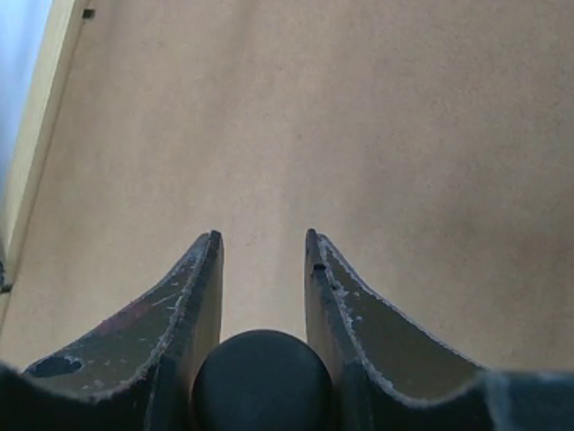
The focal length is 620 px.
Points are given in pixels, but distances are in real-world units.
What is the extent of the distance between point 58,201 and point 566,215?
0.208 metres

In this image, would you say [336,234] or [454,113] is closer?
[454,113]

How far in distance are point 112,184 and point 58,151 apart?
0.125ft

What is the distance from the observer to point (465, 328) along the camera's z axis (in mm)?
183

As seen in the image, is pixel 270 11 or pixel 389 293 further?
pixel 270 11

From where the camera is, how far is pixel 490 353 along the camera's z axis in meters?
0.180

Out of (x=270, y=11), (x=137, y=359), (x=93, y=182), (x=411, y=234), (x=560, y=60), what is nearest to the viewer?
(x=137, y=359)

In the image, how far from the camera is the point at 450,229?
185 mm

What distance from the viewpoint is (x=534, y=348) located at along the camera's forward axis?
0.174 meters

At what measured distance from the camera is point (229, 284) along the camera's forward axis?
8.92 inches

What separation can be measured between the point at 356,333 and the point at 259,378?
1.6 cm

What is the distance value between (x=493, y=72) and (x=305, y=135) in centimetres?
6.5

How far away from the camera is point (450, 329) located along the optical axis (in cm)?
18.5

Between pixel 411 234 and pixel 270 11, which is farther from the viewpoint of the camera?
pixel 270 11

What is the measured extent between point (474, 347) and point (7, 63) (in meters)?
0.255

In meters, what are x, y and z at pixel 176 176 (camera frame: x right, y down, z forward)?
(-0.043, -0.016, 0.240)

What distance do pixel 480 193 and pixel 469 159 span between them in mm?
11

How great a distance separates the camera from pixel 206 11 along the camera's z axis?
9.13 inches

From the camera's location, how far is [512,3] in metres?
0.174

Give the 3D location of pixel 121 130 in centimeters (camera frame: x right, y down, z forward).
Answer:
(-6.9, -3.6, 25.5)

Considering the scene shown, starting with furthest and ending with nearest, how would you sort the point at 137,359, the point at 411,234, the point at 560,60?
the point at 411,234 > the point at 560,60 > the point at 137,359

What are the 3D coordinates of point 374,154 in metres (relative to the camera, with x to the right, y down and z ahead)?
(0.028, -0.020, 0.197)

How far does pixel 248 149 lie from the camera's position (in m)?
0.222
